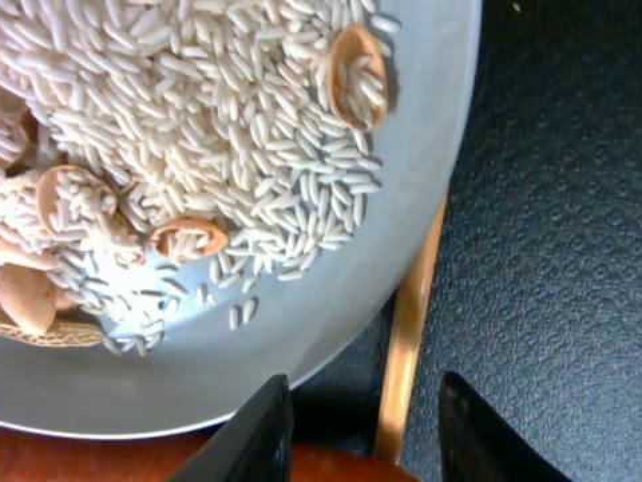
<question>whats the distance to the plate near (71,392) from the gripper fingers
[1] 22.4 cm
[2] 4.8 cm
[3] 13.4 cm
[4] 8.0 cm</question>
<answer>[4]</answer>
